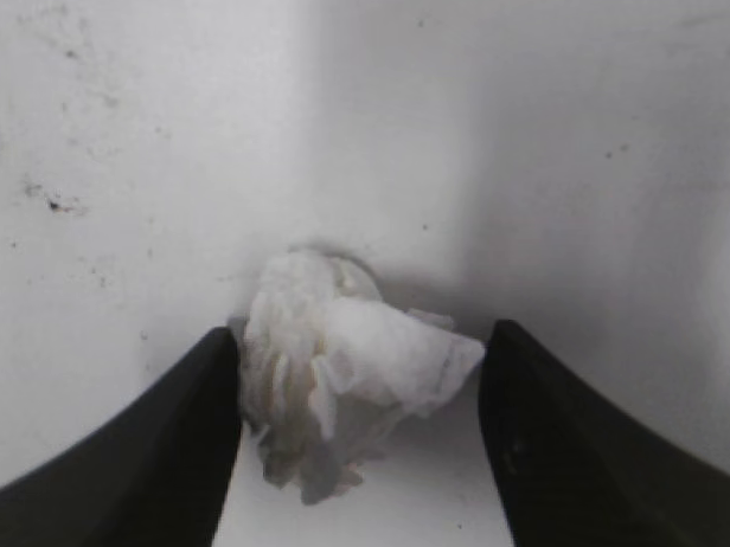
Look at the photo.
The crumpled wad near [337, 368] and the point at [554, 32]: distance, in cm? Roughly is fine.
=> 7
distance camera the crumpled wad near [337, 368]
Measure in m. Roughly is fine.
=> 0.11
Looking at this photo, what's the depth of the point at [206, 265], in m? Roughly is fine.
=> 0.13
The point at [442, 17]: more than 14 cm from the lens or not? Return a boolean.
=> False
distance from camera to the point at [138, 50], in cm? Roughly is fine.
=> 11
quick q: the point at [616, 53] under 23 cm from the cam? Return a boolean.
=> True
